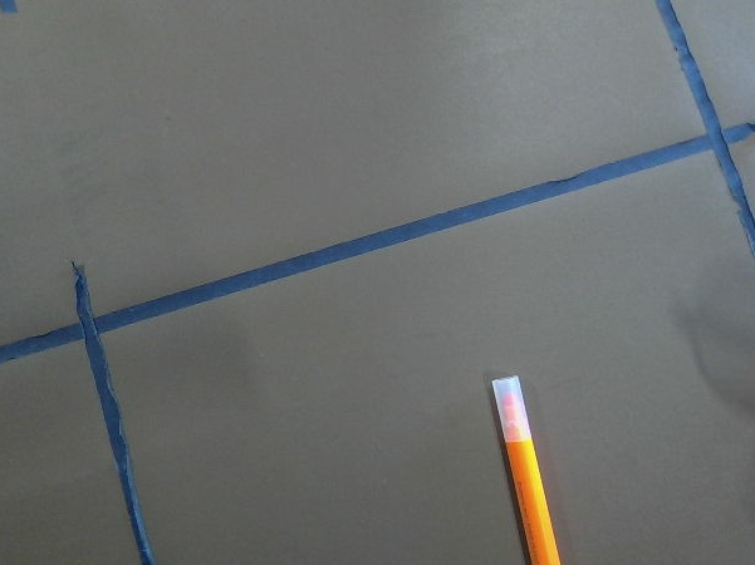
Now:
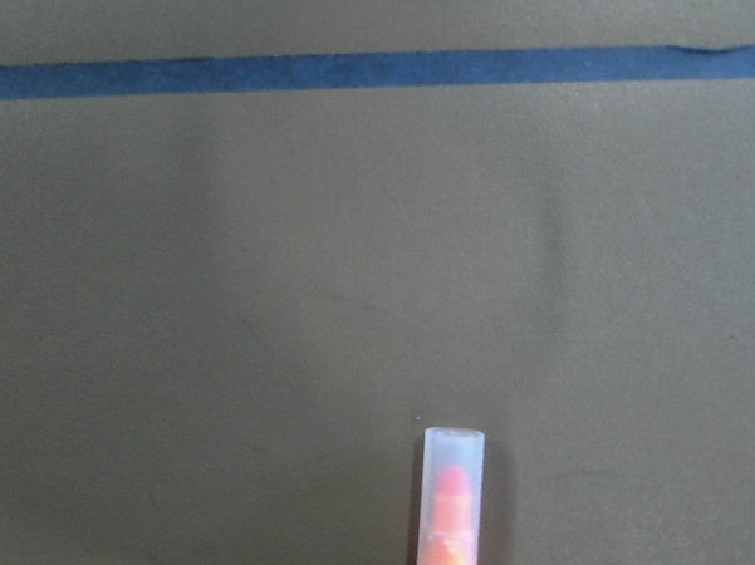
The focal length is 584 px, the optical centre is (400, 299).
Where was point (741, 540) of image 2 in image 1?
[641, 391]
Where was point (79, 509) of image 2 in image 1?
[346, 462]
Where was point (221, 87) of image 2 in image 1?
[354, 254]
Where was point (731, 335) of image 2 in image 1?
[611, 303]
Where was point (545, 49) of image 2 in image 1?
[494, 198]
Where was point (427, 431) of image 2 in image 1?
[493, 381]
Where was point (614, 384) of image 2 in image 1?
[566, 339]
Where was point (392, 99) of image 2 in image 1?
[432, 239]
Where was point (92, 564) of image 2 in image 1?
[359, 485]
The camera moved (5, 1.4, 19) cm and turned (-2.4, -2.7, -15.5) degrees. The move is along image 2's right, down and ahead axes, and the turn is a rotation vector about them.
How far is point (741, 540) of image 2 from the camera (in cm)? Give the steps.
Match in image 1: (641, 391)
Lens distortion: small
Without the rotation = (641, 391) rotated by (2.4, 2.7, 15.5) degrees = (641, 433)
Shift in y = 433 − 540 = -107 px
Pixels from centre = 433 − 299 = 134 px
Depth = (focal length × move down − pixels from centre × move ahead) / shift = (584 × 1.4 − 134 × 19) / (-107) = (817.6 − 2546) / (-107) = -1728.4 / (-107) = 16.2 cm
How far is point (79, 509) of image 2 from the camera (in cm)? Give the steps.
Match in image 1: (346, 462)
Lens distortion: small
Without the rotation = (346, 462) rotated by (2.4, 2.7, 15.5) degrees = (336, 419)
Shift in x = 336 − 79 = 257 px
Pixels from centre = 336 − 400 = -64 px
Depth = (focal length × move right − pixels from centre × move ahead) / shift = (584 × 5 − (-64) × 19) / 257 = (2920 − (-1216)) / 257 = 4136 / 257 = 16.1 cm
